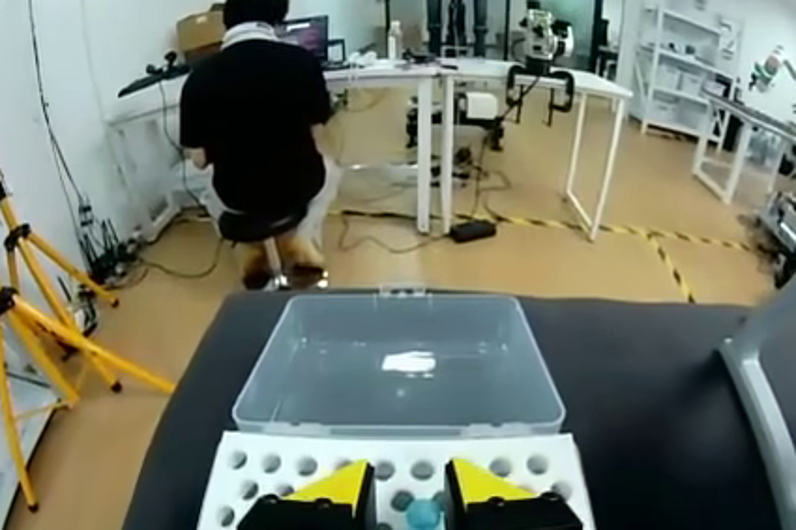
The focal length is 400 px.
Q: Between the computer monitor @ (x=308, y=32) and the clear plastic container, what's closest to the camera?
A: clear plastic container
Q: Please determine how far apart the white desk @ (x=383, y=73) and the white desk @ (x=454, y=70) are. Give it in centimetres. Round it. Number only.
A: 27
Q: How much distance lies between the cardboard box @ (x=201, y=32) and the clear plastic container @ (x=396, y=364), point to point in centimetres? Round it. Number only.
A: 279
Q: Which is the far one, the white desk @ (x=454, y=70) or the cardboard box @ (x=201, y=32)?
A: cardboard box
